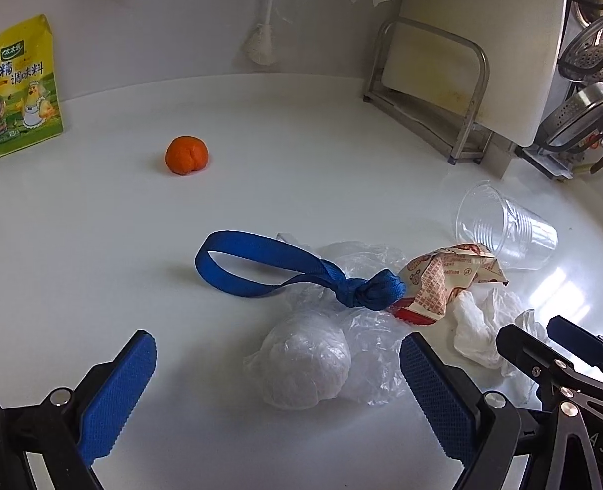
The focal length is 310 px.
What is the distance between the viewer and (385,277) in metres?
0.137

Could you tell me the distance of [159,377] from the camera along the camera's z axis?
131mm

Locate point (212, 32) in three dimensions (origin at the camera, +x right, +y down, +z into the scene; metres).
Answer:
(-0.115, -0.289, 0.327)

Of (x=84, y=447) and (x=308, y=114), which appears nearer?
(x=84, y=447)

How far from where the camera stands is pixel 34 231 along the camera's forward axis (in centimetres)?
17.7

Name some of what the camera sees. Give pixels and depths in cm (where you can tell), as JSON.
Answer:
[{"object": "blue knotted strap", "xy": [278, 269]}, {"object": "red-and-cream snack wrapper", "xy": [442, 279], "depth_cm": 16.1}, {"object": "orange fruit", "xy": [186, 155], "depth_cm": 24.3}, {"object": "crumpled white tissue", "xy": [481, 329], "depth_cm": 15.8}, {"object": "clear plastic cup", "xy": [506, 229]}, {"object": "yellow seasoning pouch", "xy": [17, 90]}]

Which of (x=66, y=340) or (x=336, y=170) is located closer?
(x=66, y=340)

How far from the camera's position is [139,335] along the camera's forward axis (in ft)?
0.312

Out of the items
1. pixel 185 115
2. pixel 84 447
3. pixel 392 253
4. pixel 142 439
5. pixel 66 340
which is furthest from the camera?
pixel 185 115

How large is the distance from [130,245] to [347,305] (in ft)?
0.489

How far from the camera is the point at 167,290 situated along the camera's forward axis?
0.169 meters

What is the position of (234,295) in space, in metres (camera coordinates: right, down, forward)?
(-0.040, 0.030, 0.176)

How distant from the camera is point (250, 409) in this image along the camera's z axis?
131mm

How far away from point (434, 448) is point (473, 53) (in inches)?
16.04

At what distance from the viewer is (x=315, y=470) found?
0.372ft

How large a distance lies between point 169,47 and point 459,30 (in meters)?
0.393

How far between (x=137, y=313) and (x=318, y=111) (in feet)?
1.220

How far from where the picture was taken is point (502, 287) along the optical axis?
0.222m
